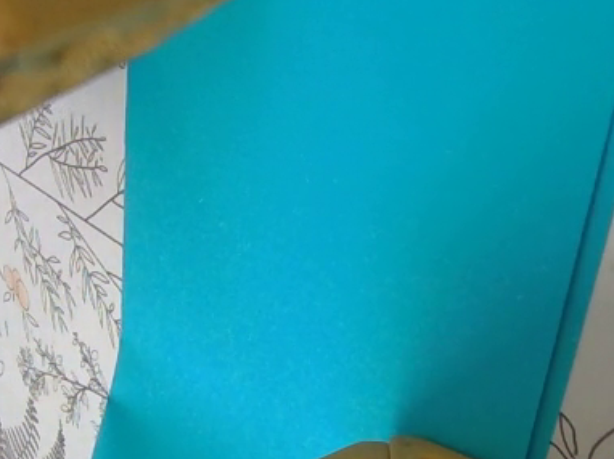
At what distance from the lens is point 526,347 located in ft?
0.23

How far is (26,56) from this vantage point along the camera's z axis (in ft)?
0.25

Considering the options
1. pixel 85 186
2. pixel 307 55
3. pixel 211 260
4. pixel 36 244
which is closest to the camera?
pixel 307 55

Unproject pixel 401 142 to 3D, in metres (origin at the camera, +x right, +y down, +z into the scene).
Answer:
(0.012, -0.011, 0.080)

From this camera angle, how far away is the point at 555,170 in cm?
6.5

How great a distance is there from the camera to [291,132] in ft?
0.31

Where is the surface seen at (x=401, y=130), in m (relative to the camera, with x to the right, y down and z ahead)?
(0.012, -0.013, 0.080)

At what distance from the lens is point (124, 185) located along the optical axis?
0.14m

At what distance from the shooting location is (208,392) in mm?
126

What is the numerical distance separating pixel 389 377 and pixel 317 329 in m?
0.01

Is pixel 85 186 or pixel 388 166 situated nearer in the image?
pixel 388 166

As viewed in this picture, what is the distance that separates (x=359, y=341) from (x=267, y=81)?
41 millimetres

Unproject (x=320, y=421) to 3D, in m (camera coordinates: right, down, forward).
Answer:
(0.002, 0.031, 0.101)

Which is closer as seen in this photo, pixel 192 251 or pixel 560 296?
pixel 560 296

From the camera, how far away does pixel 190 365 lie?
0.13 m

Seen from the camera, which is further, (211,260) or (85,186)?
(85,186)

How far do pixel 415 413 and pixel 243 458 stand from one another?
0.05 meters

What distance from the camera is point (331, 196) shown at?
91 mm

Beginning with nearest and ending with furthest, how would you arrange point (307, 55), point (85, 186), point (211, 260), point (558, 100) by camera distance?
1. point (558, 100)
2. point (307, 55)
3. point (211, 260)
4. point (85, 186)

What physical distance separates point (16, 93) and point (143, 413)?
0.262 feet

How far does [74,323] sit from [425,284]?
0.407ft

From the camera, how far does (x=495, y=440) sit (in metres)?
0.08

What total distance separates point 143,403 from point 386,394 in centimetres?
7.6
